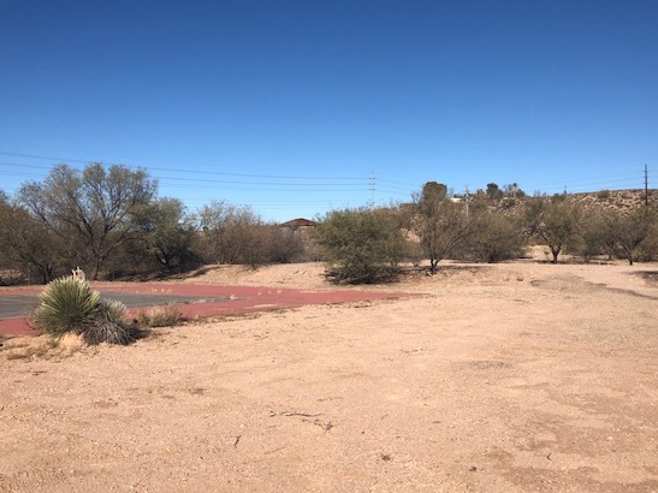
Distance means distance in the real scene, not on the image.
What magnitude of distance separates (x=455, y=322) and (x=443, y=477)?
451 inches

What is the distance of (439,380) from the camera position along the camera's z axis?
9.21m

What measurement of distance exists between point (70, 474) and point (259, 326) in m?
11.0

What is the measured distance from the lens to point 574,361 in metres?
10.5

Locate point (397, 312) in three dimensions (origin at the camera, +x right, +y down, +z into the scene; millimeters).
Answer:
(2368, 2265, 19664)

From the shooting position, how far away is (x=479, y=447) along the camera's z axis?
19.7 feet

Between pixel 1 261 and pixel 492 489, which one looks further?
pixel 1 261

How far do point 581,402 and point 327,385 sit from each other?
12.2 feet

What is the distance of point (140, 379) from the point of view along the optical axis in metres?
9.73

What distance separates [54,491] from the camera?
198 inches

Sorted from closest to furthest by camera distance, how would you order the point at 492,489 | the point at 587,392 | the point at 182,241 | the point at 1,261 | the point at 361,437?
1. the point at 492,489
2. the point at 361,437
3. the point at 587,392
4. the point at 1,261
5. the point at 182,241

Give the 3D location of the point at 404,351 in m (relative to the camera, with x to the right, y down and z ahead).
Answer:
(1.58, 2.19, 11.87)

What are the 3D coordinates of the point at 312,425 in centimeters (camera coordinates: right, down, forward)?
(-21, 218, 698)

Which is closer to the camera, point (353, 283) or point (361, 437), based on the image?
point (361, 437)

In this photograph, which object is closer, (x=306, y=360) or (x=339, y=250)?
(x=306, y=360)

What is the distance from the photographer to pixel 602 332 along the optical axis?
1394cm

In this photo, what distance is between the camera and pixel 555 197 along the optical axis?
5884cm

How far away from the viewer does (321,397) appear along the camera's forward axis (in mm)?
8330

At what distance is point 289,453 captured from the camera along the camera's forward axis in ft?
19.6

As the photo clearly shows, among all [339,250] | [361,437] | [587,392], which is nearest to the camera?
[361,437]

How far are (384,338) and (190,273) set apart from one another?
115ft

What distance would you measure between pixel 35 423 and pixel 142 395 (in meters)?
1.73

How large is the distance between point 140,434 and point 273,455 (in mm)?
1774
